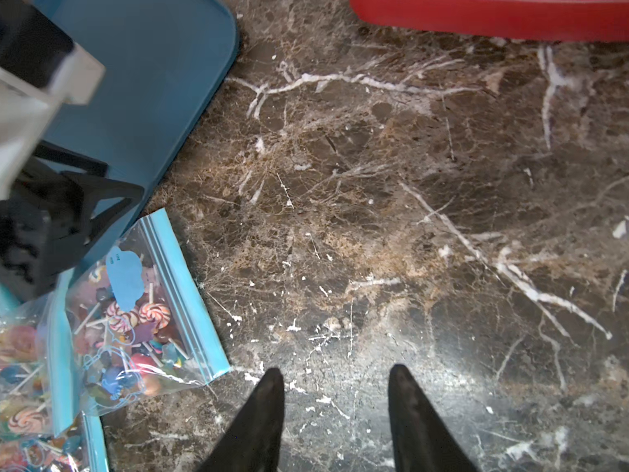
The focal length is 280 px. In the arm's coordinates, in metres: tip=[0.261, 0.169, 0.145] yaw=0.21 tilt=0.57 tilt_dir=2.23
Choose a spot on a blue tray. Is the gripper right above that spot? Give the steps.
Blue tray: at (152, 26)
Where the gripper would land: (381, 298)
Offset right in the image ≈ -0.234 m
Offset up in the image ≈ 0.246 m
Image right, in the arm's axes = (cos(yaw), sin(yaw)) = (cos(0.21), sin(0.21)) = (0.978, 0.208)
Image up, in the arm's axes = (-sin(yaw), cos(yaw)) = (-0.208, 0.978)
Move = offset right × image right + offset up × image up = -0.234 × (0.978, 0.208) + 0.246 × (-0.208, 0.978) = (-0.280, 0.192) m
New position = tip + move = (0.261, 0.169) + (-0.280, 0.192) = (-0.019, 0.361) m
Length of the move = √((-0.280)² + 0.192²) = 0.340 m
Lined up (within 0.02 m)? 0.340 ≥ 0.02, so no
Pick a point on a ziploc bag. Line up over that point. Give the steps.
Ziploc bag: at (146, 340)
Where the gripper would land: (381, 298)
Offset right in the image ≈ -0.215 m
Offset up in the image ≈ -0.046 m
Image right, in the arm's axes = (cos(yaw), sin(yaw)) = (cos(0.21), sin(0.21)) = (0.978, 0.208)
Image up, in the arm's axes = (-sin(yaw), cos(yaw)) = (-0.208, 0.978)
Move = offset right × image right + offset up × image up = -0.215 × (0.978, 0.208) + (-0.046) × (-0.208, 0.978) = (-0.201, -0.090) m
New position = tip + move = (0.261, 0.169) + (-0.201, -0.090) = (0.060, 0.079) m
Length of the move = √((-0.201)² + (-0.090)²) = 0.220 m
Lined up before moving (within 0.02 m)? 0.220 ≥ 0.02, so no
